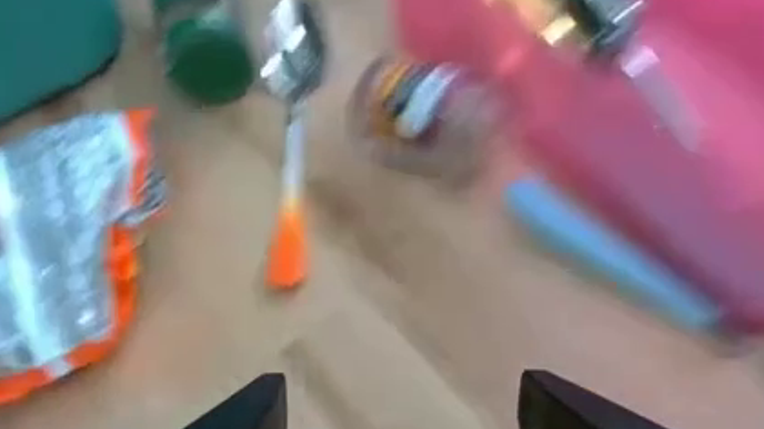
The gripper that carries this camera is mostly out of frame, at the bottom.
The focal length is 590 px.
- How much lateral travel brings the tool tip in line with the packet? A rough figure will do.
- Left 137 millimeters
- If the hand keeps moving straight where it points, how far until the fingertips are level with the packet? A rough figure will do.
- 116 millimeters
